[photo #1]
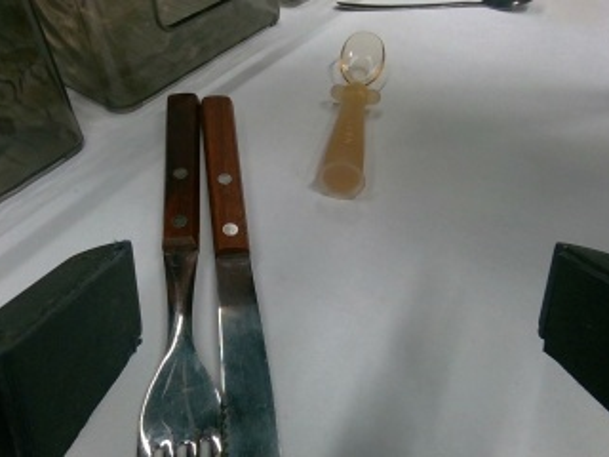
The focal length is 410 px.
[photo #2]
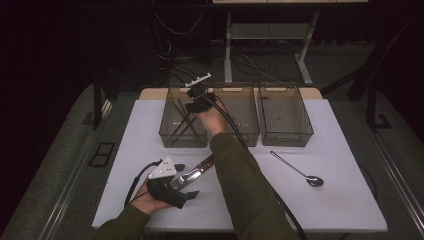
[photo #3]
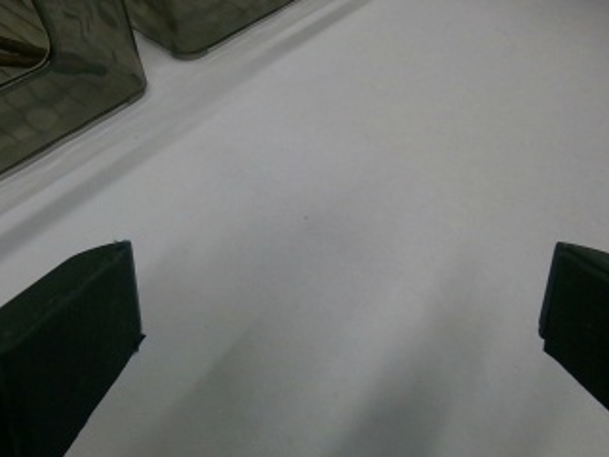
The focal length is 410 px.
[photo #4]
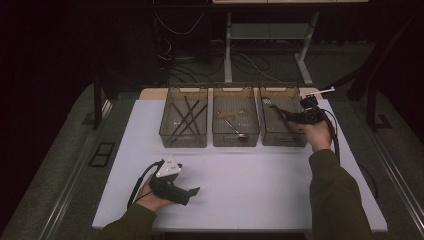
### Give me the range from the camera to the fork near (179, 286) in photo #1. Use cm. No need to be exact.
The depth is 14 centimetres.

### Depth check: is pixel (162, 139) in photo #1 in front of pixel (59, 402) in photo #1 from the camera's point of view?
no

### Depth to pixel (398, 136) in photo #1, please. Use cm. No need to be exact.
It's 22 centimetres away.

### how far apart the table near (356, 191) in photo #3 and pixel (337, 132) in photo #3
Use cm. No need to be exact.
~3 centimetres

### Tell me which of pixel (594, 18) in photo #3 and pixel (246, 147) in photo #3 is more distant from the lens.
Pixel (594, 18) in photo #3 is deeper.

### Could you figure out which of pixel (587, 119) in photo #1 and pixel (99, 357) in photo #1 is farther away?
It's pixel (587, 119) in photo #1.

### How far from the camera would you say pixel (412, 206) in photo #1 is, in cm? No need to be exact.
19 centimetres or so.

